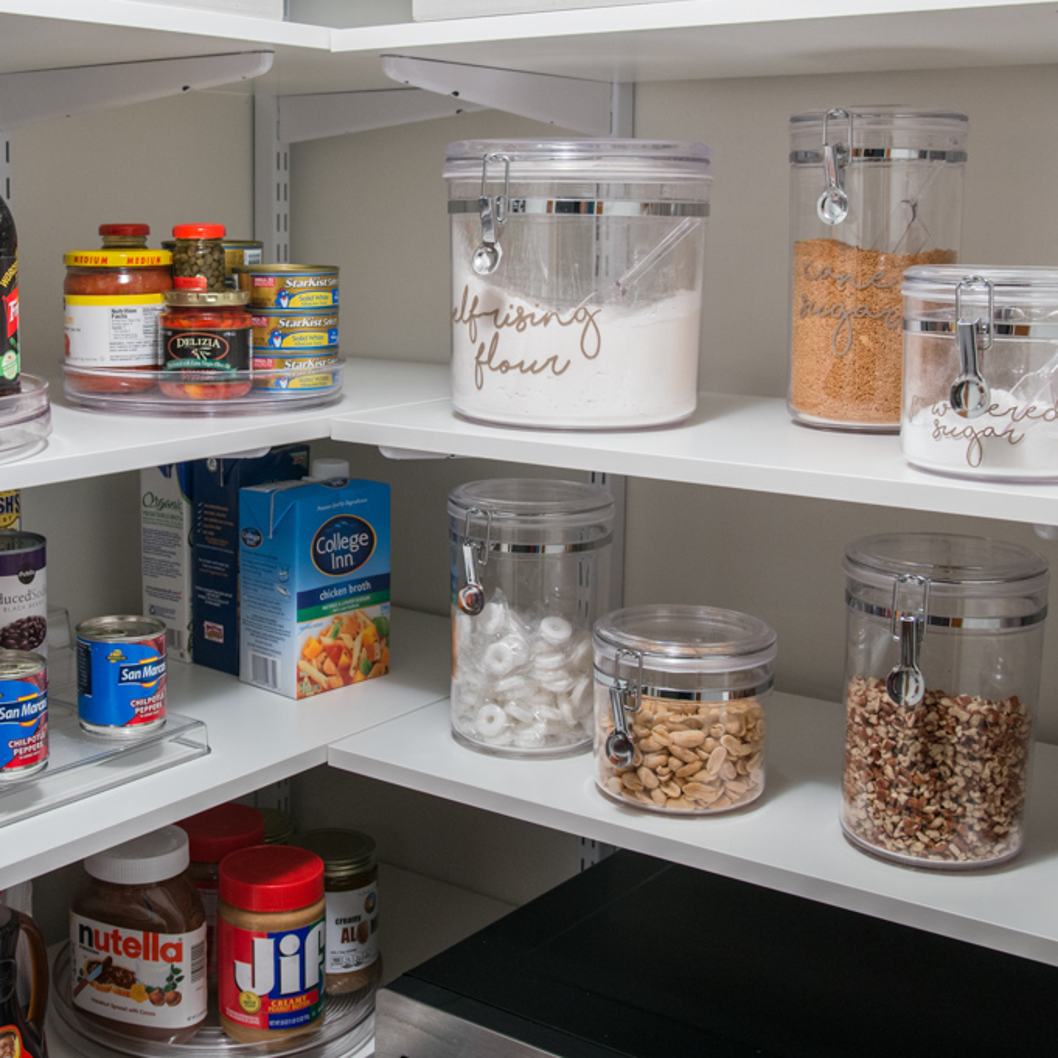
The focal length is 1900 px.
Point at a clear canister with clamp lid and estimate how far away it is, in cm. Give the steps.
Position in the image: (940, 695)
Edge pixels: (931, 867), (946, 533)
Span in pixels = sqrt((946 - 931)**2 + (867 - 533)**2) = 334 px
Physical span ~ 20.0 cm
Distance from the camera = focal length * physical span / span in pixels = 1900 * 20.0 / 334 = 113.8 cm
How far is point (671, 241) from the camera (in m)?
1.255
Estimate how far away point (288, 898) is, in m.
1.350
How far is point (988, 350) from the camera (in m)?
1.078
